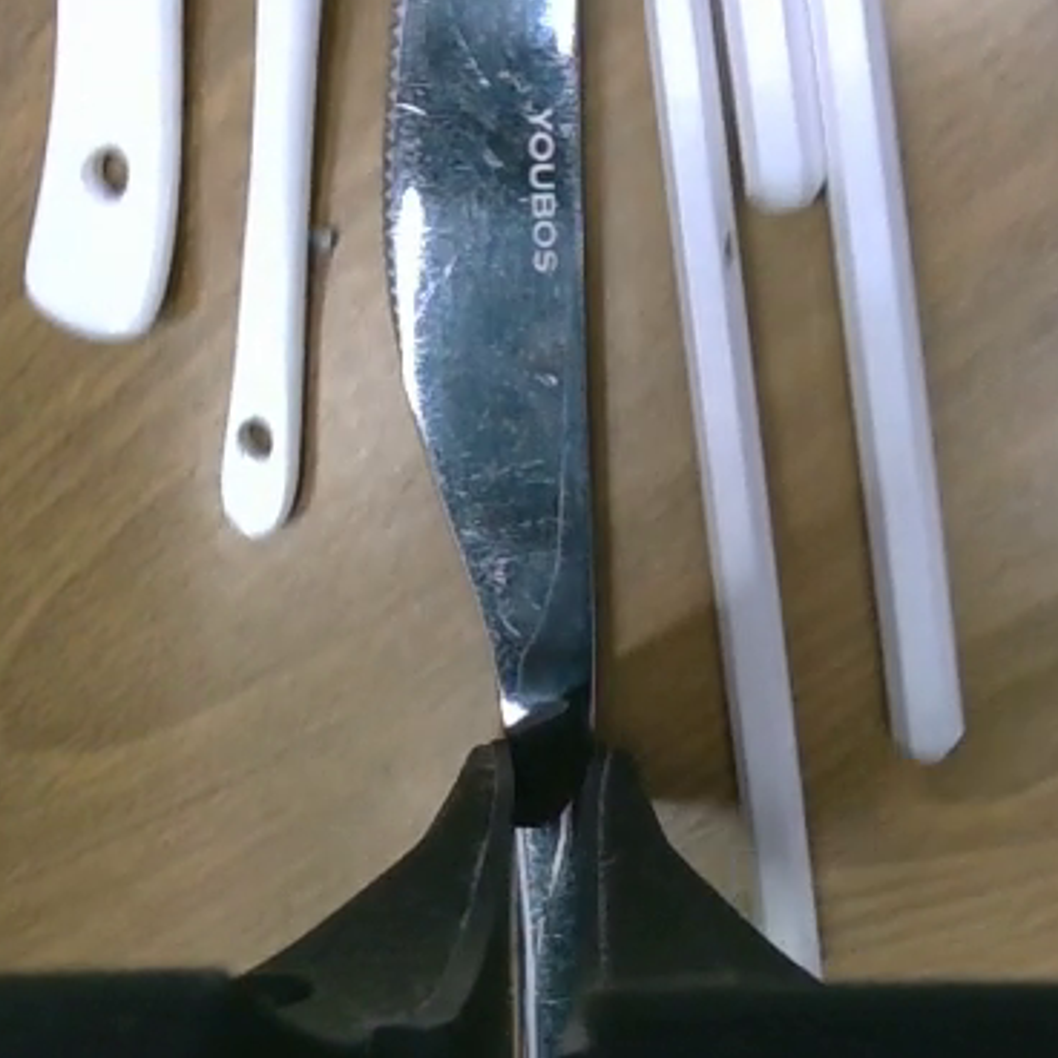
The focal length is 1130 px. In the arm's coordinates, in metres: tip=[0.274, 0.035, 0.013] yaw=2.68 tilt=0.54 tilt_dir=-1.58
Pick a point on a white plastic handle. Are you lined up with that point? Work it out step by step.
White plastic handle: at (96, 274)
Where the gripper would land: (568, 761)
Offset right in the image ≈ -0.055 m
Offset up in the image ≈ 0.064 m
Image right, in the arm's axes = (cos(yaw), sin(yaw)) = (cos(2.68), sin(2.68)) = (-0.895, 0.445)
Image up, in the arm's axes = (-sin(yaw), cos(yaw)) = (-0.445, -0.895)
Move = offset right × image right + offset up × image up = -0.055 × (-0.895, 0.445) + 0.064 × (-0.445, -0.895) = (0.021, -0.082) m
New position = tip + move = (0.274, 0.035) + (0.021, -0.082) = (0.295, -0.047) m
Distance to move = √(0.021² + (-0.082)²) = 0.085 m
Lined up (within 0.02 m)? 0.085 ≥ 0.02, so no
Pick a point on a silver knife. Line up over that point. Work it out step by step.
Silver knife: at (487, 191)
Where the gripper would land: (568, 761)
Offset right in the image ≈ -0.006 m
Offset up in the image ≈ 0.072 m
Image right, in the arm's axes = (cos(yaw), sin(yaw)) = (cos(2.68), sin(2.68)) = (-0.895, 0.445)
Image up, in the arm's axes = (-sin(yaw), cos(yaw)) = (-0.445, -0.895)
Move = offset right × image right + offset up × image up = -0.006 × (-0.895, 0.445) + 0.072 × (-0.445, -0.895) = (-0.027, -0.067) m
New position = tip + move = (0.274, 0.035) + (-0.027, -0.067) = (0.247, -0.032) m
Distance to move = √((-0.027)² + (-0.067)²) = 0.072 m
Lined up before moving (within 0.02 m)? 0.072 ≥ 0.02, so no
